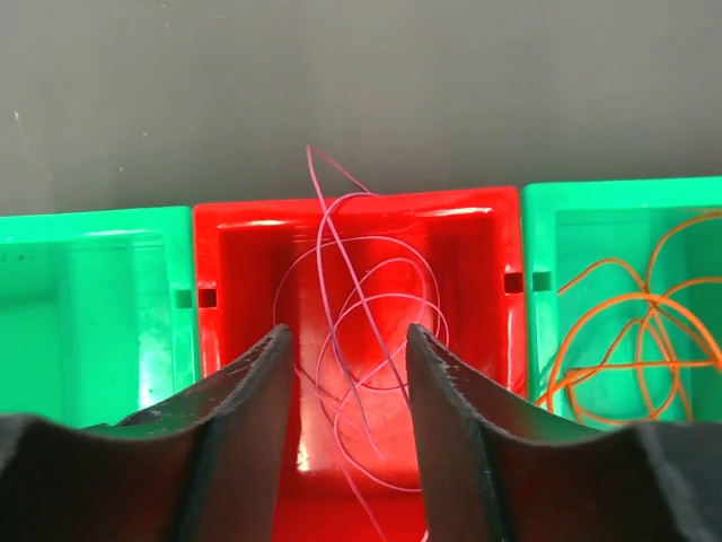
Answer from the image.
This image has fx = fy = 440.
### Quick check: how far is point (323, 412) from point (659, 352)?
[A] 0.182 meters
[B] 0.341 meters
A

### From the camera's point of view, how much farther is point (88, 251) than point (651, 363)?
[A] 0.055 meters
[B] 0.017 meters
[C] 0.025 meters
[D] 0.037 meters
D

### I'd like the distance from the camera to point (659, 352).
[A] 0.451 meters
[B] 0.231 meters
B

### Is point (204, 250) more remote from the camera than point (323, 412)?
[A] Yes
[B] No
B

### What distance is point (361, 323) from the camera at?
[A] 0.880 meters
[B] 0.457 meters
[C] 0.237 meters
C

